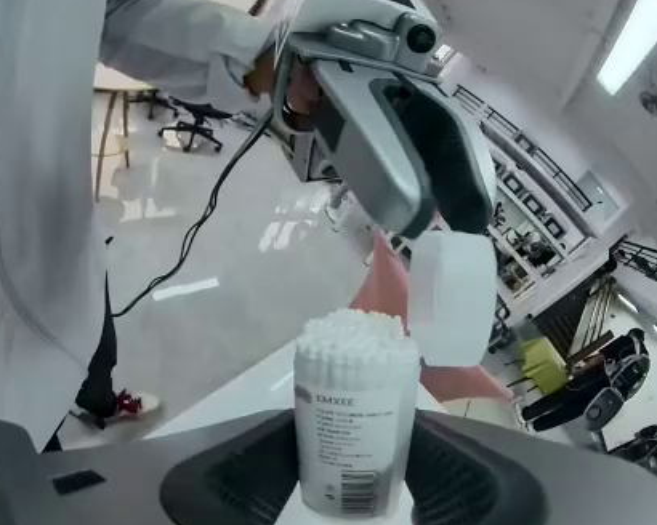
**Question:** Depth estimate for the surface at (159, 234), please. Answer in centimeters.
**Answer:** Around 155.0 centimeters.

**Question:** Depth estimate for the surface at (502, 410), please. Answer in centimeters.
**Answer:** Around 191.0 centimeters.

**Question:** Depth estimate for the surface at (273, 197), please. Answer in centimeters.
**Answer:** Around 258.9 centimeters.

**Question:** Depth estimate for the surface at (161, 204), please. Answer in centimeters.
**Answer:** Around 173.9 centimeters.

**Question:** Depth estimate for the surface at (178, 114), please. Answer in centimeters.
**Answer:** Around 292.0 centimeters.

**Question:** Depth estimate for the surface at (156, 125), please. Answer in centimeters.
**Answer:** Around 250.4 centimeters.

